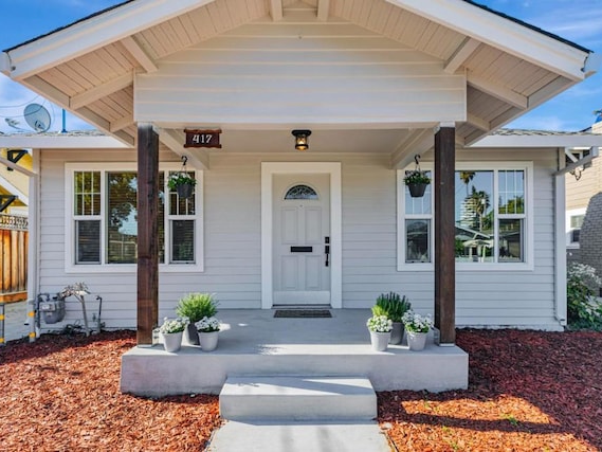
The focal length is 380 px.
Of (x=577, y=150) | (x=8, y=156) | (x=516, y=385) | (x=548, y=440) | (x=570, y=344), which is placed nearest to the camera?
(x=548, y=440)

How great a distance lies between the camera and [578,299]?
19.8 ft

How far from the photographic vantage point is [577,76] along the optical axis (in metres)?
3.09

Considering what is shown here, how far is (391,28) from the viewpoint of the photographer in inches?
141

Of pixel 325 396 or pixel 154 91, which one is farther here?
pixel 154 91

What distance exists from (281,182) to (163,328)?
9.89 ft

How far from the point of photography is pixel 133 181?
19.3ft

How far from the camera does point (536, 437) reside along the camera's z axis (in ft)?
8.98

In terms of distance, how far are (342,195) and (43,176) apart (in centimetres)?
446

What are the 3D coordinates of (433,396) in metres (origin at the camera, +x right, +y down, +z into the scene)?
(1.17, 1.51, 3.39)

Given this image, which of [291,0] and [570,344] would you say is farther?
[570,344]

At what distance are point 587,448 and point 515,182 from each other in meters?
4.12

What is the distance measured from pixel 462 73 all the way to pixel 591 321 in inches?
183

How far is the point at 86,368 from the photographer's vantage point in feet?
13.7

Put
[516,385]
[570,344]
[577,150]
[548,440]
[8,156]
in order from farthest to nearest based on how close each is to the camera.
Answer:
[577,150], [8,156], [570,344], [516,385], [548,440]

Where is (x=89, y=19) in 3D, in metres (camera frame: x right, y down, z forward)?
(-1.70, -1.66, 3.10)

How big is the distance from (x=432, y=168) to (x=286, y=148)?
88.3 inches

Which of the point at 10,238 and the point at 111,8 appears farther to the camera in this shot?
the point at 10,238

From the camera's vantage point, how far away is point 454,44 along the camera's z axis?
11.4ft

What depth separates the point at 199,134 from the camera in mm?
3896

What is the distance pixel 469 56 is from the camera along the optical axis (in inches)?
138

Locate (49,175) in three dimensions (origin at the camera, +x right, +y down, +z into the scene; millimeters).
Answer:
(-3747, -757, 5750)

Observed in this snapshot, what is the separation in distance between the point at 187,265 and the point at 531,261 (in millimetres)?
5159
